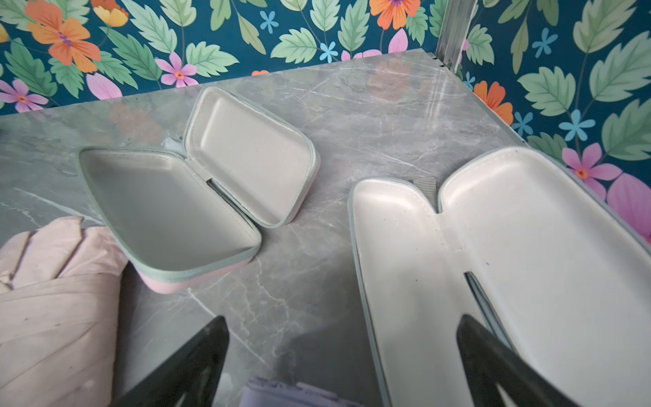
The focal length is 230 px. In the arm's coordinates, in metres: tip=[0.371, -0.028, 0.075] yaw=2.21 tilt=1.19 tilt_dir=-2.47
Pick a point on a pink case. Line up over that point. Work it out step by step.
Pink case: pixel (170, 205)
Spot straight below the gripper: (344, 356)
Gap right in the picture: about -0.143 m
Gap up in the picture: about 0.094 m
Picture right, in the arm's axes = (cos(yaw), sin(yaw)) = (cos(2.21), sin(2.21)) = (-0.597, 0.803)
Picture up, in the arm's axes = (-sin(yaw), cos(yaw)) = (-0.803, -0.597)
Move = gap right * picture right + gap up * picture up = -0.143 * (-0.597, 0.803) + 0.094 * (-0.803, -0.597) = (0.010, -0.171) m
New position = tip + move = (0.371, -0.028) + (0.010, -0.171) = (0.381, -0.199) m
Length of the move = sqrt(0.010^2 + (-0.171)^2) = 0.171 m
Already lined up (within 0.02 m)? 0.171 >= 0.02, so no
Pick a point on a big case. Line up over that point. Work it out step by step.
Big case: pixel (528, 264)
Spot straight below the gripper: (344, 356)
Gap right in the picture: about 0.122 m
Gap up in the picture: about 0.045 m
Picture right, in the arm's axes = (cos(yaw), sin(yaw)) = (cos(2.21), sin(2.21)) = (-0.597, 0.803)
Picture up, in the arm's axes = (-sin(yaw), cos(yaw)) = (-0.803, -0.597)
Move = gap right * picture right + gap up * picture up = 0.122 * (-0.597, 0.803) + 0.045 * (-0.803, -0.597) = (-0.109, 0.071) m
New position = tip + move = (0.371, -0.028) + (-0.109, 0.071) = (0.262, 0.043) m
Length of the move = sqrt((-0.109)^2 + 0.071^2) = 0.130 m
Already lined up (within 0.02 m)? 0.130 >= 0.02, so no
